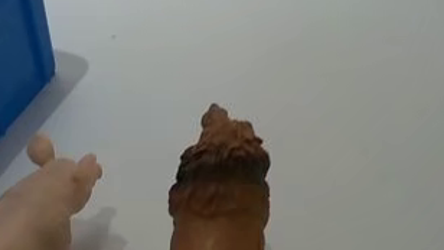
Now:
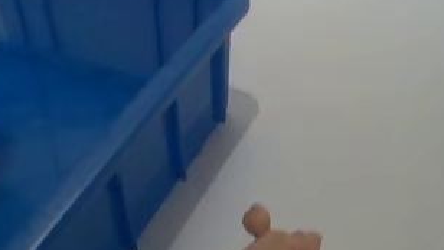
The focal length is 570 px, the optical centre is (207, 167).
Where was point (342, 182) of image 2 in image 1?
[161, 127]
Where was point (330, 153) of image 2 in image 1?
[152, 103]
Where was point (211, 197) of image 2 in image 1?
hidden
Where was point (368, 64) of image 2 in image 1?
[199, 23]
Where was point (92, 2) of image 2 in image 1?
out of view
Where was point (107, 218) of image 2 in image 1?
out of view
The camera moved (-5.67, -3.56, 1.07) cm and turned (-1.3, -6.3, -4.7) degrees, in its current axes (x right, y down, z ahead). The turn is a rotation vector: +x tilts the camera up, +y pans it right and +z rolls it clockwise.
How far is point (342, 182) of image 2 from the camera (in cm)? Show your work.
Match in image 1: (161, 127)
Lens distortion: small
With the camera's turn undone = (161, 127) rotated by (1.3, 6.3, 4.7) degrees = (228, 113)
Disparity in x = 228 - 342 = -114 px
Pixels from centre = 228 - 207 = 21 px
Depth = (focal length · move right - pixels from centre · move ahead) / disparity = (570 · (-5.67) - 21 · 1.07) / (-114) = (-3231.9 - 22.47) / (-114) = -3254.37 / (-114) = 28.5 cm
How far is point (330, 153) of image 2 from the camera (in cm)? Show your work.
Match in image 1: (152, 103)
Lens distortion: small
With the camera's turn undone = (152, 103) rotated by (1.3, 6.3, 4.7) degrees = (221, 88)
Disparity in x = 221 - 330 = -109 px
Pixels from centre = 221 - 207 = 14 px
Depth = (focal length · move right - pixels from centre · move ahead) / disparity = (570 · (-5.67) - 14 · 1.07) / (-109) = (-3231.9 - 14.98) / (-109) = -3246.88 / (-109) = 29.8 cm
